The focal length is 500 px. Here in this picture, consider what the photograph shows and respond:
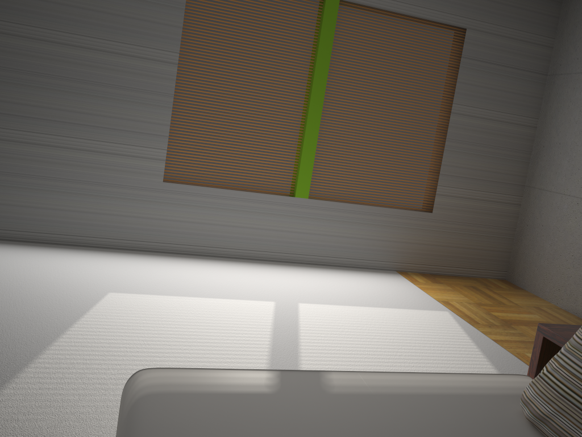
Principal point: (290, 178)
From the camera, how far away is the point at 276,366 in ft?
9.35

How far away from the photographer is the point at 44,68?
13.8 feet

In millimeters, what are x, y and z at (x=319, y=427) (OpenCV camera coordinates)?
(83, 715, 1446)

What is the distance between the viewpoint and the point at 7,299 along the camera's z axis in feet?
10.5

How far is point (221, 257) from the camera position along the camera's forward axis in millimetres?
4836

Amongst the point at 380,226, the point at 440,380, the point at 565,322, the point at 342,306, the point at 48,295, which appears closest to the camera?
the point at 440,380

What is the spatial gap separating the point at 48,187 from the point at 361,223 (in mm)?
2963

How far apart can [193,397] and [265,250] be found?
11.3 ft

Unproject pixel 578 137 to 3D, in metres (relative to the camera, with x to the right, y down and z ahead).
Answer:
(2.84, -0.40, 4.95)

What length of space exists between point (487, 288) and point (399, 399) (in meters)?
3.94

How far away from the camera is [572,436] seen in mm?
1449

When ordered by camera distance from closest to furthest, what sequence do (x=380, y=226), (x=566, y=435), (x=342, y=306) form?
1. (x=566, y=435)
2. (x=342, y=306)
3. (x=380, y=226)

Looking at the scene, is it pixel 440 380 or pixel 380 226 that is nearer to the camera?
pixel 440 380

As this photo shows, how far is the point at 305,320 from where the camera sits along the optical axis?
3591mm

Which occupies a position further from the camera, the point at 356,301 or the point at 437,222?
the point at 437,222

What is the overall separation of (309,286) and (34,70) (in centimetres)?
296

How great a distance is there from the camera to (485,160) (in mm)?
5414

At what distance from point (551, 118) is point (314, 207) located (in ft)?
8.89

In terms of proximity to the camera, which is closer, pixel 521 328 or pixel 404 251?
pixel 521 328

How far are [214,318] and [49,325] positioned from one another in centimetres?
100

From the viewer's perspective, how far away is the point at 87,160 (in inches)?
173

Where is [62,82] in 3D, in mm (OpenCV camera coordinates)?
(-1945, -811, 4271)

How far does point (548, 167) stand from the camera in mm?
5291
